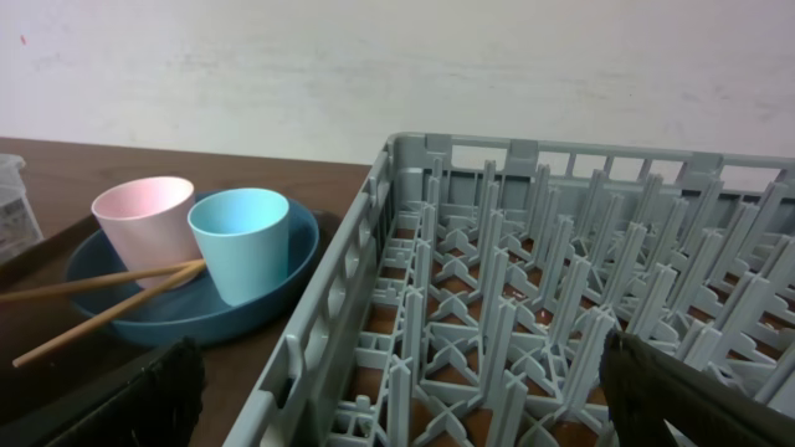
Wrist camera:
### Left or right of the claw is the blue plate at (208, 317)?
Left.

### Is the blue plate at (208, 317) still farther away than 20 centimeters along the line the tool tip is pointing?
No.

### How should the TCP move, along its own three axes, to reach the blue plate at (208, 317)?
12.7 centimeters to the left, 10.0 centimeters down, 14.7 centimeters forward.

